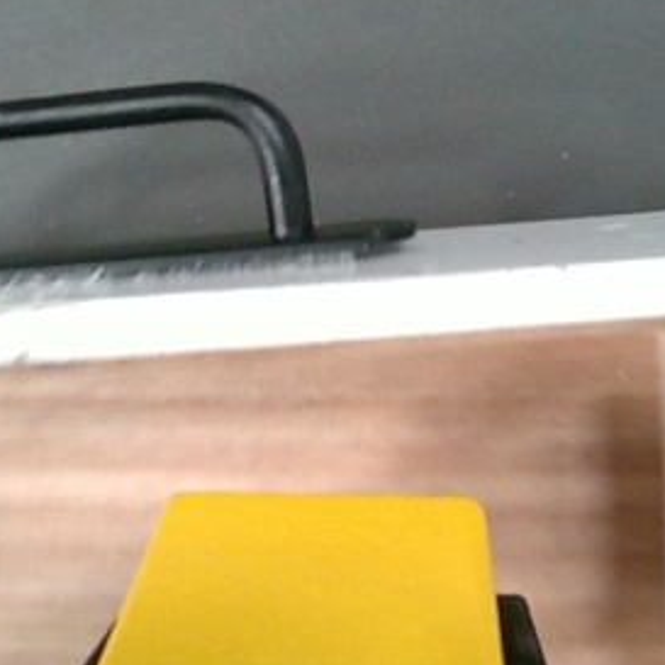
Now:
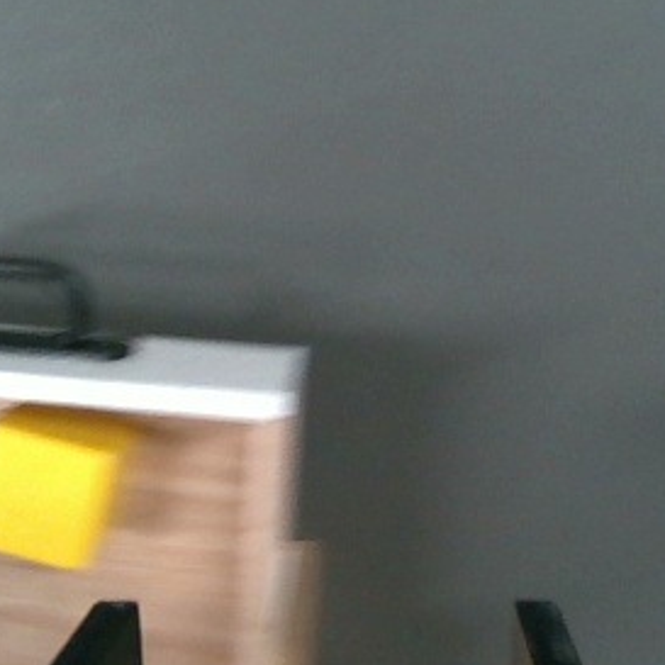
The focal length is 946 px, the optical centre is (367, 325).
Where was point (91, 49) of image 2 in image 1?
out of view
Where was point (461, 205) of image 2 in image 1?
out of view
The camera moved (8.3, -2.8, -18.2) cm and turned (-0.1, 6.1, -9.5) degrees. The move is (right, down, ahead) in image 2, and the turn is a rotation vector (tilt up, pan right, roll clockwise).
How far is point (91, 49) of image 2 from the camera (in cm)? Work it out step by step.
In image 1: out of view, so can't triangulate
Depth ≈ 47.7 cm
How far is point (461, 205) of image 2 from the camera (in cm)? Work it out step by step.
In image 1: out of view, so can't triangulate
Depth ≈ 49.9 cm
